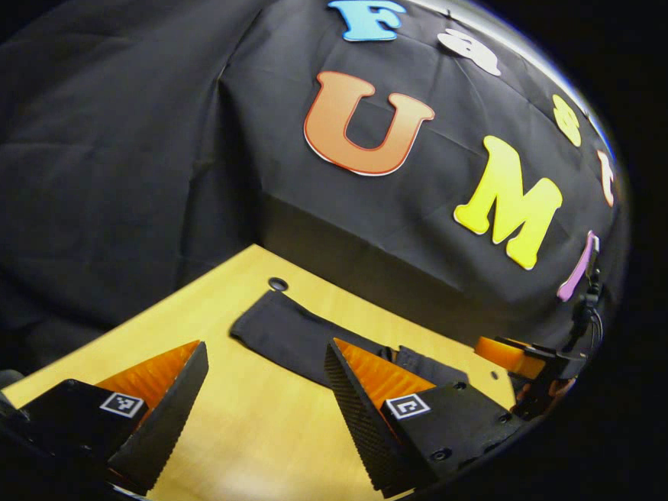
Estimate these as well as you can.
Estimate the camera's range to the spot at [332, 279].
69.6 centimetres
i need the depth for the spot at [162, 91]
33.9 centimetres
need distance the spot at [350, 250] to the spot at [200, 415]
52.9 centimetres
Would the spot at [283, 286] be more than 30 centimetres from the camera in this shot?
yes
